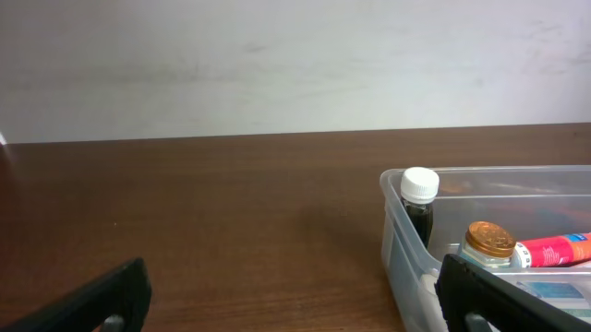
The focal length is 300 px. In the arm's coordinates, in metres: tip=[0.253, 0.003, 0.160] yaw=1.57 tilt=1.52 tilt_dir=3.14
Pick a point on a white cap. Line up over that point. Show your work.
White cap: pixel (419, 185)
Spot straight below the gripper: below the image
Offset right in the image ≈ 0.104 m
Offset up in the image ≈ 0.144 m
Image right, in the arm's axes = (cos(yaw), sin(yaw)) = (cos(1.57), sin(1.57)) = (0.001, 1.000)
Image up, in the arm's axes = (-sin(yaw), cos(yaw)) = (-1.000, 0.001)
Move = offset right · image right + offset up · image up = 0.104 · (0.001, 1.000) + 0.144 · (-1.000, 0.001) = (-0.144, 0.104) m
Goal = tip + move = (0.253, 0.003) + (-0.144, 0.104) = (0.109, 0.107) m
Distance to move = √((-0.144)² + 0.104²) = 0.178 m
Lined up already (within 0.02 m)? 0.178 ≥ 0.02, so no
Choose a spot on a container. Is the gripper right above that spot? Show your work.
Container: pixel (532, 199)
Spot straight below the gripper: below the image
Offset right in the image ≈ 0.246 m
Offset up in the image ≈ 0.187 m
Image right, in the arm's axes = (cos(yaw), sin(yaw)) = (cos(1.57), sin(1.57)) = (0.001, 1.000)
Image up, in the arm's axes = (-sin(yaw), cos(yaw)) = (-1.000, 0.001)
Move = offset right · image right + offset up · image up = 0.246 · (0.001, 1.000) + 0.187 · (-1.000, 0.001) = (-0.187, 0.246) m
Goal = tip + move = (0.253, 0.003) + (-0.187, 0.246) = (0.066, 0.249) m
Distance to move = √((-0.187)² + 0.246²) = 0.309 m
Lined up (within 0.02 m)? 0.309 ≥ 0.02, so no
